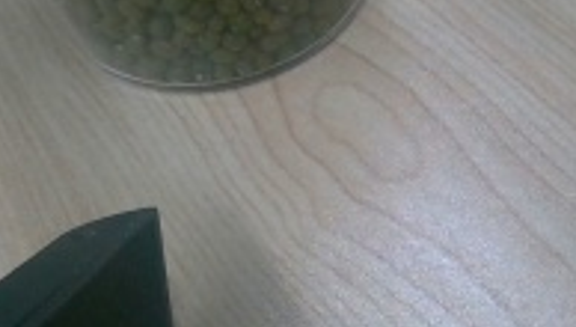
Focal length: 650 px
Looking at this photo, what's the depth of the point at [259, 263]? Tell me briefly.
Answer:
8.6 centimeters, roughly.
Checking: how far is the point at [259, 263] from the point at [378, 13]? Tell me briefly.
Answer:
Roughly 4.5 centimeters.
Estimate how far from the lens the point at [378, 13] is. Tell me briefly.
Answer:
10.3 centimeters, roughly.
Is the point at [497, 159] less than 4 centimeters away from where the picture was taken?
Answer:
no
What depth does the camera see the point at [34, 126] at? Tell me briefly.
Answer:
10.4 centimeters, roughly.
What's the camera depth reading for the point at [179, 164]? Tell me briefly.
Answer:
I'd say 9.6 centimeters.
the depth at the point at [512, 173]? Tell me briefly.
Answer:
It's 8.5 centimeters away.
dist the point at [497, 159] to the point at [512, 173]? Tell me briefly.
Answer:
Around 0.3 centimeters, point to point.
